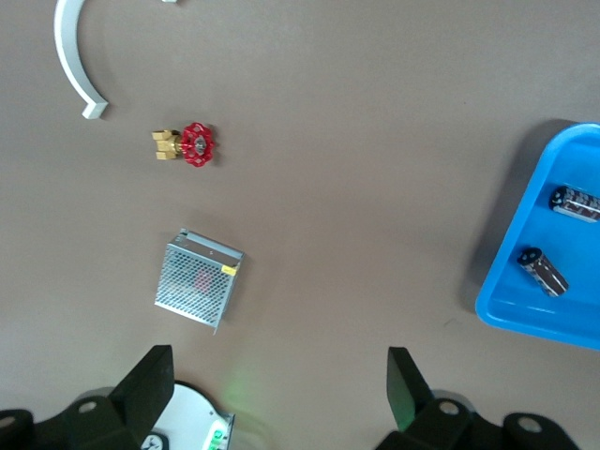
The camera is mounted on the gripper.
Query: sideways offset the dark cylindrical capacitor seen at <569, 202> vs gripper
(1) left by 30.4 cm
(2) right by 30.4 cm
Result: (2)
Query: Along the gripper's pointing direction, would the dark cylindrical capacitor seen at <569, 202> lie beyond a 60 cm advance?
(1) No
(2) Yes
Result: (1)
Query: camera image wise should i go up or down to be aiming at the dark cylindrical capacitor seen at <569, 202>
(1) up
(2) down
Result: (1)
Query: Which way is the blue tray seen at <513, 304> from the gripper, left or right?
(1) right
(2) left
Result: (1)
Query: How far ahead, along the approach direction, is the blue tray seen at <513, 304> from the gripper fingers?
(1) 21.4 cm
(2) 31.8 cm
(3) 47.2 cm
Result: (2)
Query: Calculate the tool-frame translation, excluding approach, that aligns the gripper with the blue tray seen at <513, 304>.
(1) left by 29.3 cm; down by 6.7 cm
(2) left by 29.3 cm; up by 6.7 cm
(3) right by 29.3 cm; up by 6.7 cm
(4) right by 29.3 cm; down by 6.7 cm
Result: (4)
